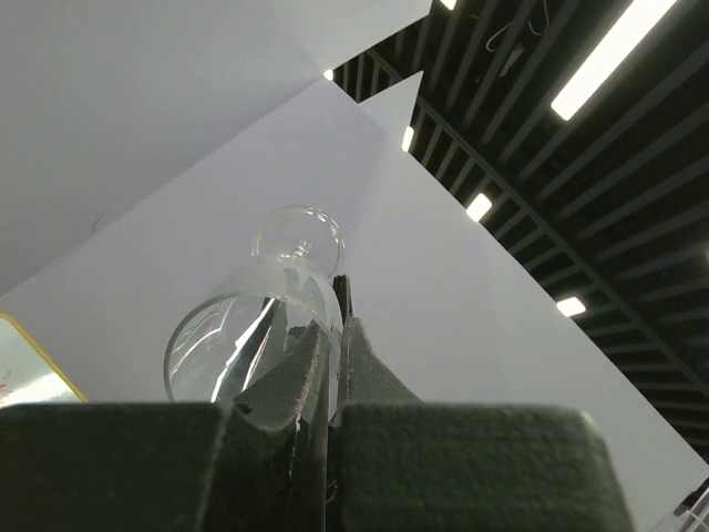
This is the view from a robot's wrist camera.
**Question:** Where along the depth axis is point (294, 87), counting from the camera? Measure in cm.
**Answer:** About 84.2 centimeters from the camera.

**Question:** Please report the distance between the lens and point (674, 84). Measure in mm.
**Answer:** It's roughly 1501 millimeters from the lens.

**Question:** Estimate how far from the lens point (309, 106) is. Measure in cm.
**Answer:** I'd estimate 85.4 centimeters.

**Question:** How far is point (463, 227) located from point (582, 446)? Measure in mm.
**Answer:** roughly 776 millimeters

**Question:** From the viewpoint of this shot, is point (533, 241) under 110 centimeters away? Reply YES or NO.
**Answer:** NO.

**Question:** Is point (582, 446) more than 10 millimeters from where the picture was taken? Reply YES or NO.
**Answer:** YES.

